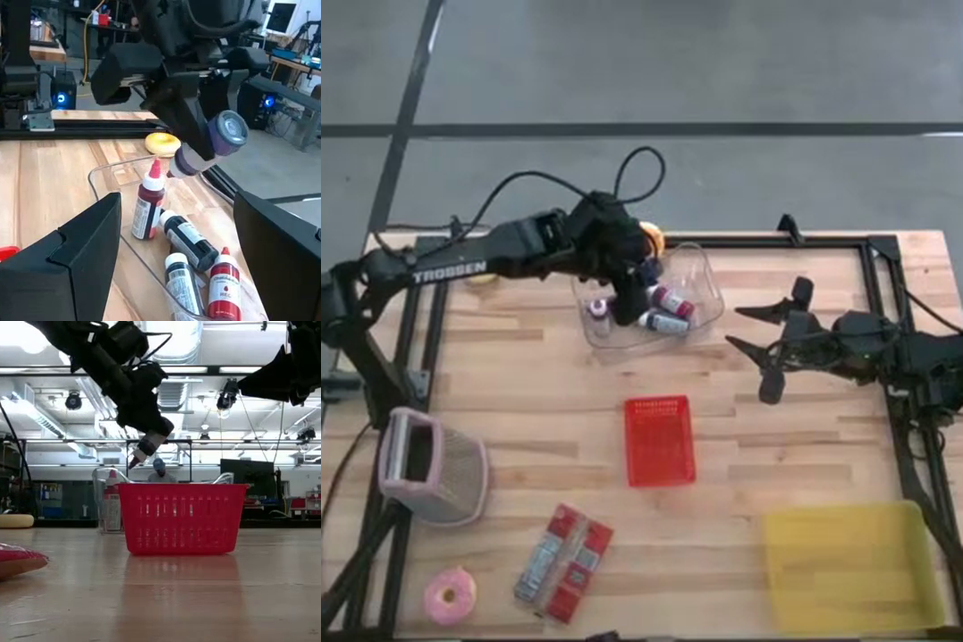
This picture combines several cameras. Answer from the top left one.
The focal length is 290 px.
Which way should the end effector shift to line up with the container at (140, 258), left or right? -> Left, judging by the image.
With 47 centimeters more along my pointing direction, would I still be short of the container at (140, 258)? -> no
